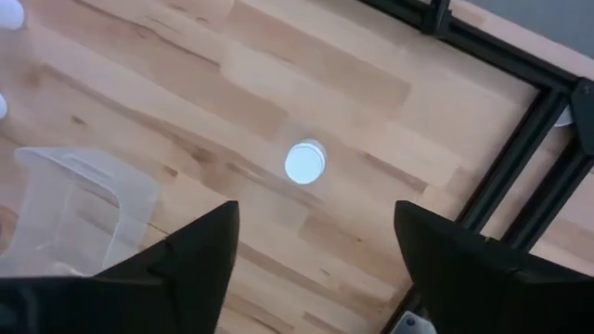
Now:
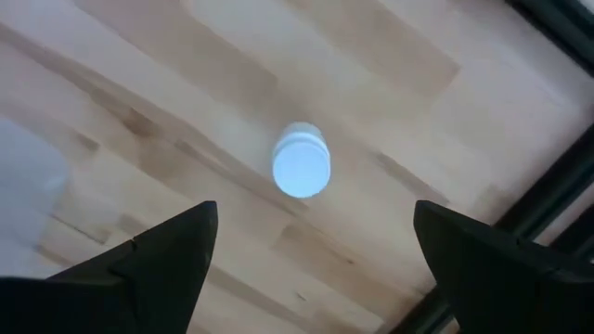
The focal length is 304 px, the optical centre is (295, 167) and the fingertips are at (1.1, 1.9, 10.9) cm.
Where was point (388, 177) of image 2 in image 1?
[375, 170]
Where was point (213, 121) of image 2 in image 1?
[248, 146]
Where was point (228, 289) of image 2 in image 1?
[272, 270]
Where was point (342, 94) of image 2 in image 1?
[333, 116]
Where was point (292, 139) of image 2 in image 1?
[302, 151]
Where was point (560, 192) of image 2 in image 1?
[511, 165]
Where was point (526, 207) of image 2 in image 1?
[486, 182]
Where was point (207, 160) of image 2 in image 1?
[247, 174]
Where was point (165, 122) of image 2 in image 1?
[218, 152]
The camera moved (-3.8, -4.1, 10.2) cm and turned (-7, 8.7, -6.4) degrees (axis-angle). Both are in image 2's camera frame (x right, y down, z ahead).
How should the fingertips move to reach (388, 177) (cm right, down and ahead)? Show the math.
Match in image 1: (375, 170)
Lens distortion: small
With the camera's turn undone = (375, 170) rotated by (7, -8.7, 6.4) degrees = (329, 139)
Parallax in x = 329 - 388 = -59 px
Pixels from centre = 329 - 295 = 34 px
Depth = (focal length · move right - pixels from centre · move ahead) / parallax = (304 · (-3.8) - 34 · 10.2) / (-59) = (-1155.2 - 346.8) / (-59) = -1502 / (-59) = 25.5 cm
Right of the camera = (x - centre x) · depth / focal length = (388 - 295) · 25.5 / 304 = 7.8 cm
Down from the camera = (y - centre y) · depth / focal length = (177 - 167) · 25.5 / 304 = 0.8 cm
Offset = (right, down, depth) - fingertips = (7.8, 0.8, 25.5) - (1.1, 1.9, 10.9) = (6.7, -1.1, 14.6) cm
Is that point where the fingertips would close? no
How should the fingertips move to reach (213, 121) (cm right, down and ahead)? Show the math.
Match in image 1: (248, 146)
Lens distortion: small
With the camera's turn undone = (248, 146) rotated by (7, -8.7, 6.4) degrees = (203, 99)
Parallax in y = 99 - 121 = -22 px
Pixels from centre = 99 - 167 = -68 px
Depth = (focal length · move down - pixels from centre · move ahead) / parallax = (304 · (-4.1) - (-68) · 10.2) / (-22) = (-1246.4 - (-693.6)) / (-22) = -552.8 / (-22) = 25.1 cm
Right of the camera = (x - centre x) · depth / focal length = (213 - 295) · 25.1 / 304 = -6.8 cm
Down from the camera = (y - centre y) · depth / focal length = (121 - 167) · 25.1 / 304 = -3.8 cm
Offset = (right, down, depth) - fingertips = (-6.8, -3.8, 25.1) - (1.1, 1.9, 10.9) = (-7.9, -5.7, 14.2) cm
Is that point where the fingertips would close? no
